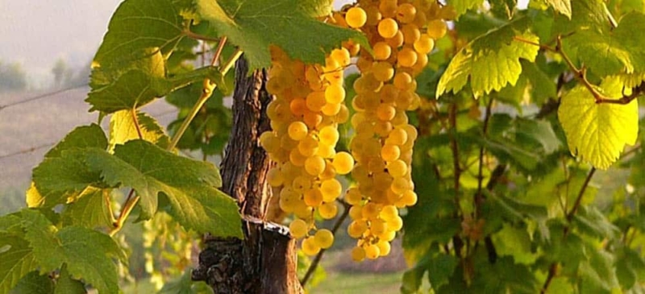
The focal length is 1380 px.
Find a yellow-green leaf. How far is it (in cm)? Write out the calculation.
Position in the image: (598, 124)
Edge pixels: (578, 85), (617, 159)
Size in the image = √((617 - 578)² + (159 - 85)²) = 84 px
Real size ≈ 9.1 cm
Distance = focal length · real size / size in the image = 1380 · 9.1 / 84 = 149.5 cm
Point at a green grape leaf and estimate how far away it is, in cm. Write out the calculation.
Position in the image: (172, 184)
Edge pixels: (92, 150), (240, 222)
Size in the image = √((240 - 92)² + (222 - 150)²) = 165 px
Real size ≈ 13.9 cm
Distance = focal length · real size / size in the image = 1380 · 13.9 / 165 = 116.3 cm
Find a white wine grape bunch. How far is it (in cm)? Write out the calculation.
Position in the image: (306, 141)
Edge pixels: (306, 65), (308, 254)
Size in the image = √((308 - 306)² + (254 - 65)²) = 189 px
Real size ≈ 17.1 cm
Distance = focal length · real size / size in the image = 1380 · 17.1 / 189 = 124.9 cm
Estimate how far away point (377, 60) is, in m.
1.266
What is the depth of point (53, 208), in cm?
129.0
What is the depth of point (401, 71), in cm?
128.7
